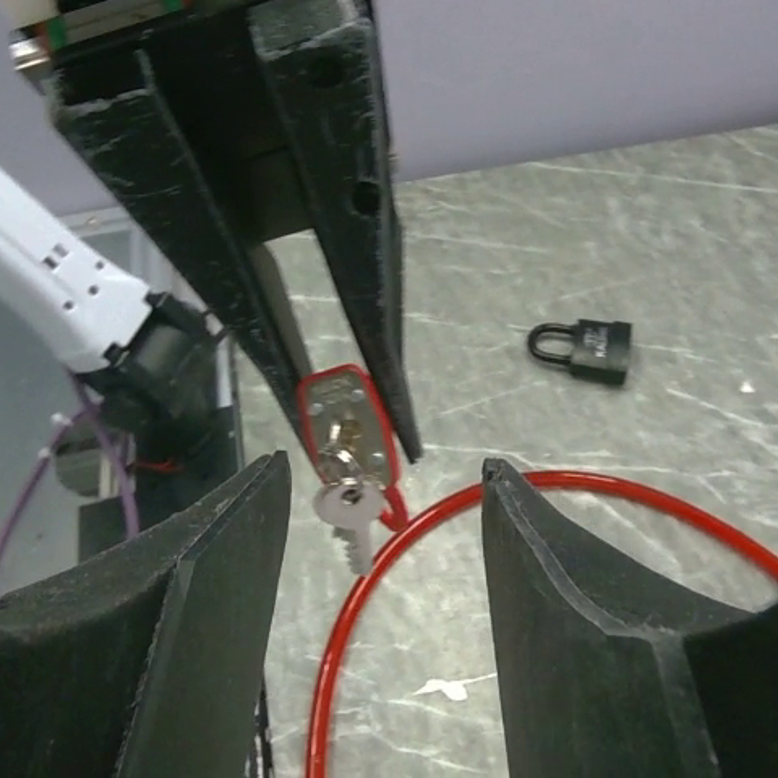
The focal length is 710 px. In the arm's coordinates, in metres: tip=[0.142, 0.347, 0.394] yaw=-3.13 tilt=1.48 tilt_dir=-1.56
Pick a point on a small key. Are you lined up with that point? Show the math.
Small key: pixel (350, 501)
Spot straight below the gripper: (420, 744)
Offset right in the image ≈ -0.009 m
Offset up in the image ≈ 0.004 m
Image right, in the arm's axes = (cos(yaw), sin(yaw)) = (cos(-3.13), sin(-3.13)) = (-1.000, -0.012)
Image up, in the arm's axes = (-sin(yaw), cos(yaw)) = (0.012, -1.000)
Move = offset right × image right + offset up × image up = -0.009 × (-1.000, -0.012) + 0.004 × (0.012, -1.000) = (0.009, -0.004) m
New position = tip + move = (0.142, 0.347) + (0.009, -0.004) = (0.151, 0.343) m
Length of the move = √(0.009² + (-0.004)²) = 0.010 m
Lined up (within 0.02 m)? 0.010 < 0.02, so yes
